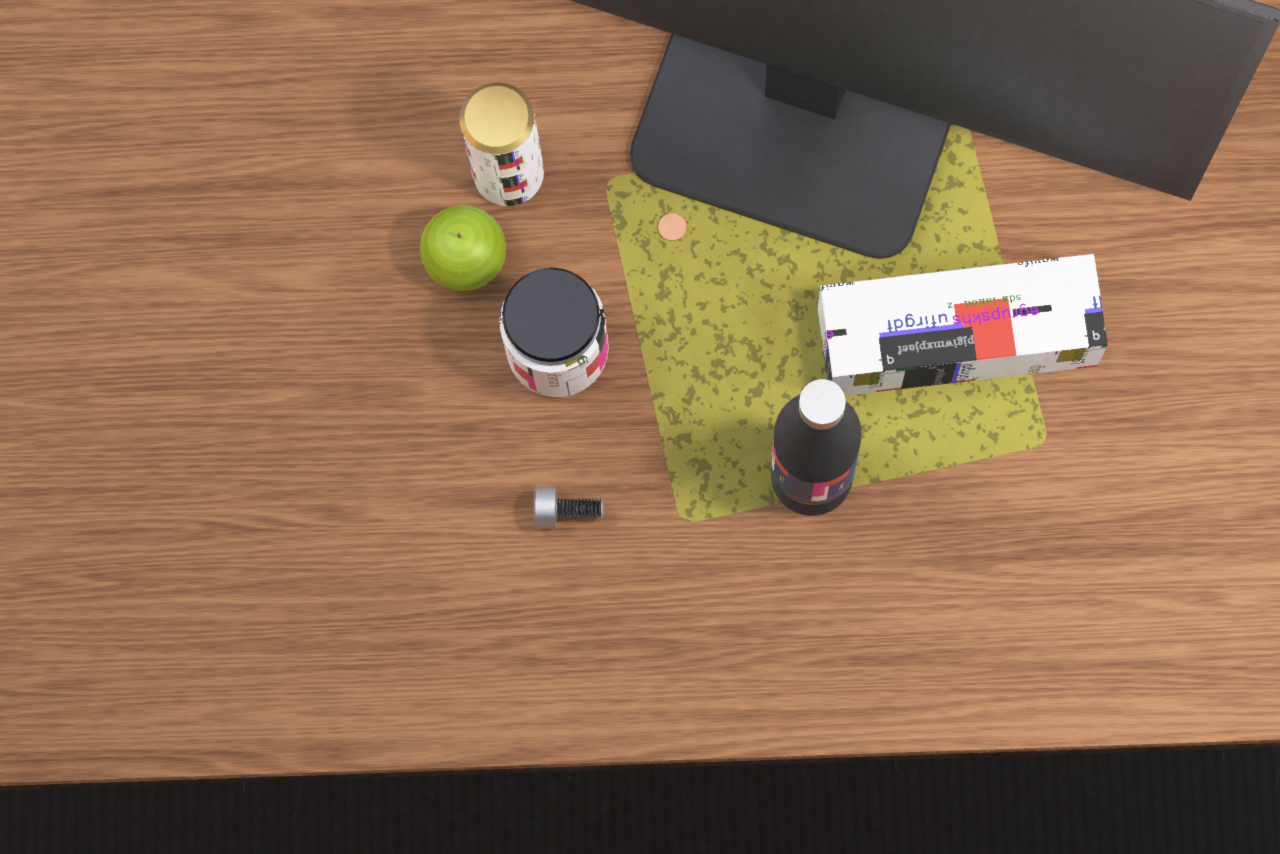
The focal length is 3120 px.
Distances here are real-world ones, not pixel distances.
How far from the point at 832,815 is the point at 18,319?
3.304 feet

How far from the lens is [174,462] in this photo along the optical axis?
2.286m

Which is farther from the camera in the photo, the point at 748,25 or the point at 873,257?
the point at 873,257

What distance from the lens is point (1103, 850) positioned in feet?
9.628

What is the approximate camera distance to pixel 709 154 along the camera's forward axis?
2319mm

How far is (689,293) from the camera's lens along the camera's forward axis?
7.564ft

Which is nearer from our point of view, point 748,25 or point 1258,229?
point 748,25

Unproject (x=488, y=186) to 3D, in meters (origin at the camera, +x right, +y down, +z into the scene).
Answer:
(-0.111, -0.176, 2.281)

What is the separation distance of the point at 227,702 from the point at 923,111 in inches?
25.70

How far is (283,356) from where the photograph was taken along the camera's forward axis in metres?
2.303

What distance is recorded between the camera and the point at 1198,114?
2.034 m

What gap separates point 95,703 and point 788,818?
0.896m

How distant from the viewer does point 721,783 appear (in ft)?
9.702

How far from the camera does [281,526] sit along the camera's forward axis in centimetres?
227.4

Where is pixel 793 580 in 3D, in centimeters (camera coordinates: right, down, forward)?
(11.1, 11.1, 225.6)

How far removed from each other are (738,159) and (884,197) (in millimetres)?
112
